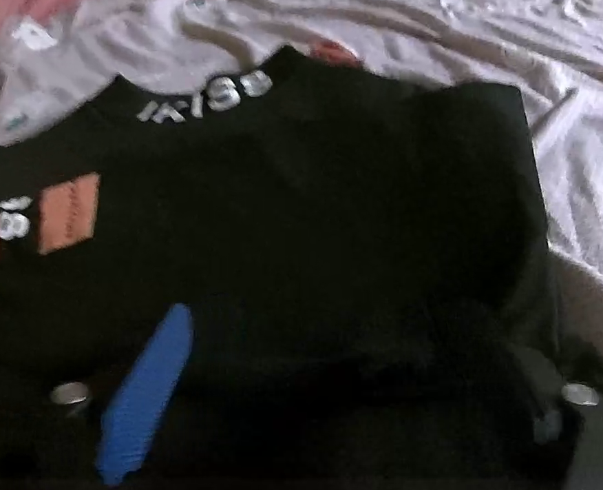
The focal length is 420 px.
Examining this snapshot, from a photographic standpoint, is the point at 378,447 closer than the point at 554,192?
Yes

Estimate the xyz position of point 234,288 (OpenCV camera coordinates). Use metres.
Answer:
(-0.027, 0.018, 0.171)

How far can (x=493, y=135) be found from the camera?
0.18m

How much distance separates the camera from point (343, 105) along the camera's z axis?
0.731ft

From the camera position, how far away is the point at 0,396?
0.489 feet

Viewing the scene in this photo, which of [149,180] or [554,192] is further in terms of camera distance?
[149,180]

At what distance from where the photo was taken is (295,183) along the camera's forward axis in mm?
197

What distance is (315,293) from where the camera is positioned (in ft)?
0.54

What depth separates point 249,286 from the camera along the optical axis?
17.0 centimetres

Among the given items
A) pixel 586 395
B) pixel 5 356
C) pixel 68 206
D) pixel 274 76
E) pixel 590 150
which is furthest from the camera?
pixel 274 76

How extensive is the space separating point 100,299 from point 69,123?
166 millimetres

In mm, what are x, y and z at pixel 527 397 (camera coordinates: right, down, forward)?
(45, 32, 74)

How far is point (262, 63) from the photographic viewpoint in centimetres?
26.2

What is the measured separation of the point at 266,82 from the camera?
0.25 meters

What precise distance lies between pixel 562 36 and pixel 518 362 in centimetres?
30.2

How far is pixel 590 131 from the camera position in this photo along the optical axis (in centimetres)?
19.5

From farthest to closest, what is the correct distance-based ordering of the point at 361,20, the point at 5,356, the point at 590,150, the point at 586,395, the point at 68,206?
the point at 361,20 > the point at 68,206 > the point at 590,150 > the point at 5,356 > the point at 586,395

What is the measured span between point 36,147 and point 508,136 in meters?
0.30

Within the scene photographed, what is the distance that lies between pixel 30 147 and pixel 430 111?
0.907 feet

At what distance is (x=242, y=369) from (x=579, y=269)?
135mm

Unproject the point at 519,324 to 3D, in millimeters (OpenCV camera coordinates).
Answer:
(77, 30, 135)

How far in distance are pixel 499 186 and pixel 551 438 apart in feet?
0.41

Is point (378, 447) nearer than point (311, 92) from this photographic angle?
Yes
